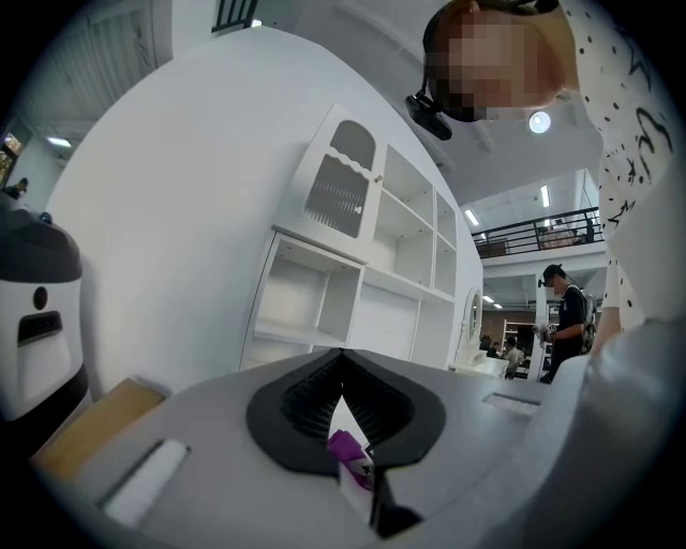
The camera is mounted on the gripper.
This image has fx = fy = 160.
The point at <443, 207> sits 93 centimeters from the camera.
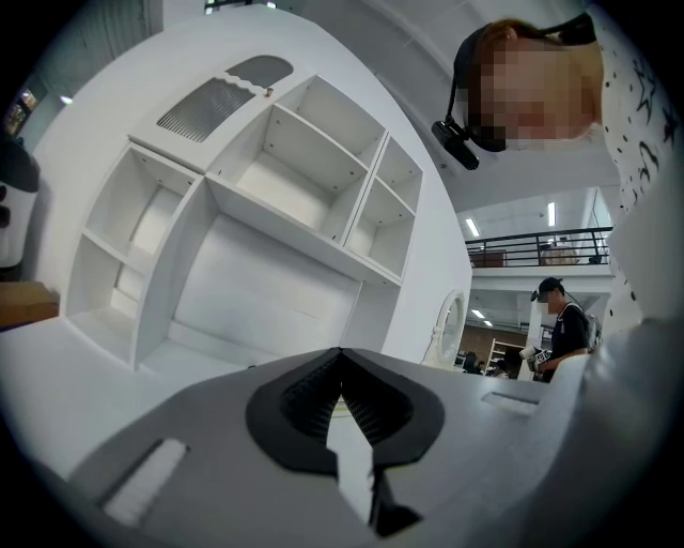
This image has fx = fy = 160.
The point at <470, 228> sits 433 centimeters from the camera.
